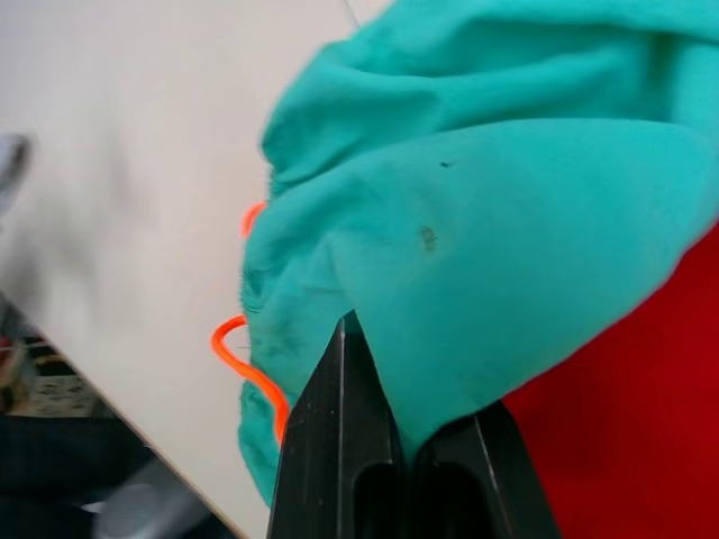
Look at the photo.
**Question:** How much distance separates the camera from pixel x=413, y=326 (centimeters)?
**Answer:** 6.5 centimeters

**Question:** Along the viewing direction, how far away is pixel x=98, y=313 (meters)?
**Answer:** 0.372 meters

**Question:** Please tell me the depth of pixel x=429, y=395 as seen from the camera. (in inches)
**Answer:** 2.4 inches

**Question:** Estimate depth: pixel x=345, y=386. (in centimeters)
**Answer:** 6.4 centimeters

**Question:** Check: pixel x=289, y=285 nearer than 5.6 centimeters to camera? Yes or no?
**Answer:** No

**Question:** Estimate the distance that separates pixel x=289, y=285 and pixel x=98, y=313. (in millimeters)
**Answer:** 321 millimeters

